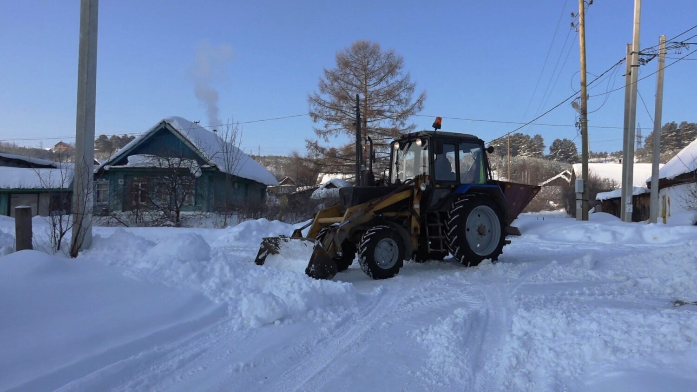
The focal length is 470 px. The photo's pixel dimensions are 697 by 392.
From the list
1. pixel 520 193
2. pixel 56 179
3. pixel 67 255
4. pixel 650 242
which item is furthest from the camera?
pixel 56 179

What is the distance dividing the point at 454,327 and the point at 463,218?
3.69 metres

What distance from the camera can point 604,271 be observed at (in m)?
7.45

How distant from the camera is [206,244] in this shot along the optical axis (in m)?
6.60

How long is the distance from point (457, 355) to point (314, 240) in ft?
12.2

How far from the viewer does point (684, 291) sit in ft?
19.6

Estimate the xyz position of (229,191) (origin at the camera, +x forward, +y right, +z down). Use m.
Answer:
(22.00, -5.57, -0.23)

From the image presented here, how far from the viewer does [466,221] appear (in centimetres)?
809

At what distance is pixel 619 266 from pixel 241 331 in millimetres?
6584

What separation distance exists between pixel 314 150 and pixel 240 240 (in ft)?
58.7

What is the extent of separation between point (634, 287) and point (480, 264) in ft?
7.75

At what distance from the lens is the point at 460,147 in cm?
852

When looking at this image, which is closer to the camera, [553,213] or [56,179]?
[56,179]

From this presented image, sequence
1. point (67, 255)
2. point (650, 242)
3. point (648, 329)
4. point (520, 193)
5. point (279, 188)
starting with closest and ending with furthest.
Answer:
point (648, 329)
point (67, 255)
point (520, 193)
point (650, 242)
point (279, 188)

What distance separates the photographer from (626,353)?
3.53 m

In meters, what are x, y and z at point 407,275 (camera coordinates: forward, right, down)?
(7.50, 0.94, 1.26)

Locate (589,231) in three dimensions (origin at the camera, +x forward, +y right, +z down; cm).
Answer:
(1450, 743, 109)

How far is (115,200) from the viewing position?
22375 millimetres

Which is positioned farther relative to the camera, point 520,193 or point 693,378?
point 520,193

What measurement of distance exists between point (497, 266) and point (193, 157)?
1873cm

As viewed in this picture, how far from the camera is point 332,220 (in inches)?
304

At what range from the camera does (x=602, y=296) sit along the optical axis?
5750 mm
